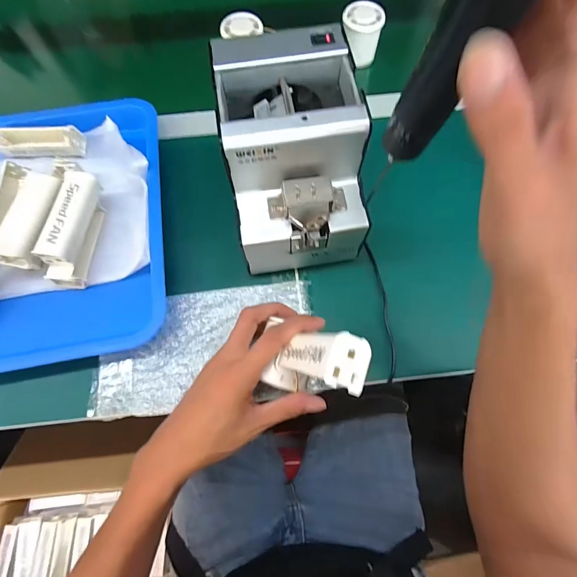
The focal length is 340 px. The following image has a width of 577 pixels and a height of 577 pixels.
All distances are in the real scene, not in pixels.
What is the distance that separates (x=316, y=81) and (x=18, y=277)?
38.2 cm

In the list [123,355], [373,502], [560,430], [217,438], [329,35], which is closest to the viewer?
[560,430]

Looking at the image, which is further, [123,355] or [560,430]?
[123,355]

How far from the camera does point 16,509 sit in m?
0.638

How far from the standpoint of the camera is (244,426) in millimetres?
277

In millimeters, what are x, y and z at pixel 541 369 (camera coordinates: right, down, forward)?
(160, 51, 212)

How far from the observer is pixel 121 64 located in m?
1.354

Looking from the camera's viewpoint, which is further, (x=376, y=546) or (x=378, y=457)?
(x=378, y=457)

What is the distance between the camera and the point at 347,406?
1.902 ft

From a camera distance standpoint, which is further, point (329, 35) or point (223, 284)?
point (223, 284)

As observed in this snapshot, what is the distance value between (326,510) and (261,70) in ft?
1.753

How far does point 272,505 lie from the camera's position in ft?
1.507

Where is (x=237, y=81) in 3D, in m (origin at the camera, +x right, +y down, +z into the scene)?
(-0.047, -0.190, 0.308)

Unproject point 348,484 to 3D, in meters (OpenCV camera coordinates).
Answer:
(0.087, 0.283, 0.484)

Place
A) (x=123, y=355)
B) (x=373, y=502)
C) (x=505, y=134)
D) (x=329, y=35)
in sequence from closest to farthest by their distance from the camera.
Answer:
(x=505, y=134) → (x=329, y=35) → (x=123, y=355) → (x=373, y=502)

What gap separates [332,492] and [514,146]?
0.492m

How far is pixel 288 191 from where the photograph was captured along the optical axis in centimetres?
30.0

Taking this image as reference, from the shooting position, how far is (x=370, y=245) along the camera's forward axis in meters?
0.375

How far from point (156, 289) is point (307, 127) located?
21.0 cm

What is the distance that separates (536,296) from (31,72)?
1.300 meters

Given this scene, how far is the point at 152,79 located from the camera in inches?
56.63

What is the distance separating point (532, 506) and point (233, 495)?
13.44 inches

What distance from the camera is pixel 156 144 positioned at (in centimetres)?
41.8
